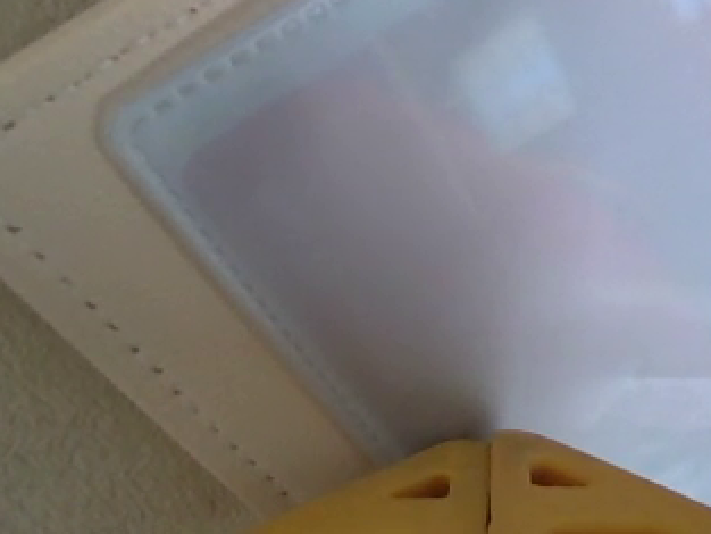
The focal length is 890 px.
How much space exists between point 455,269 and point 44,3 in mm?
43

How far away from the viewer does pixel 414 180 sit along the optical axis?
0.267ft

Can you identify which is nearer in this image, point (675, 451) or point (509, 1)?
point (509, 1)

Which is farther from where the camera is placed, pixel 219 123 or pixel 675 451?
pixel 675 451

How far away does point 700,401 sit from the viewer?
10.5 cm

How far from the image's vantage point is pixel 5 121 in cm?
7.0

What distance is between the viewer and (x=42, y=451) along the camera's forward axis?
88 millimetres

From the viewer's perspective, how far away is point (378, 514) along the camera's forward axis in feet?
0.257

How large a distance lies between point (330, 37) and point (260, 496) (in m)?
0.046

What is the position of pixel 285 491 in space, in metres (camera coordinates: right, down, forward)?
(-0.007, 0.022, 0.093)

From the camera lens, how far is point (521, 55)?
0.261 ft

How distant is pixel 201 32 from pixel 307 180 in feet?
0.051

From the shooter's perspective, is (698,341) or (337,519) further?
(698,341)

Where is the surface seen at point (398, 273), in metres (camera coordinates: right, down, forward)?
(0.004, 0.000, 0.085)

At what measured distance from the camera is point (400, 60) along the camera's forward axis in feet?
0.250

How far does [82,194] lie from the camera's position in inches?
2.91

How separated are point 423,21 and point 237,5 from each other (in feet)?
0.053

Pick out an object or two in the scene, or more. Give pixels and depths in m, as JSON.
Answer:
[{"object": "card holder", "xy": [55, 226], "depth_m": 0.075}]
